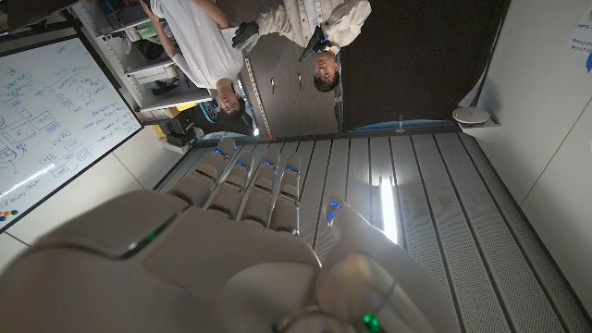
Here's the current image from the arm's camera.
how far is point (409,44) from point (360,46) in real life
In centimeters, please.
35.3 centimeters or so.
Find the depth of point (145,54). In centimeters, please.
Its depth is about 183.0 centimeters.
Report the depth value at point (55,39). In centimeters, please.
Maybe 138.1 centimeters.
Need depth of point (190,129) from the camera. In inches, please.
Estimated at 87.1 inches.
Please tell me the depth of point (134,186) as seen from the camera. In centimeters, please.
Its depth is about 202.4 centimeters.
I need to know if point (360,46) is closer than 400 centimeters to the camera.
Yes
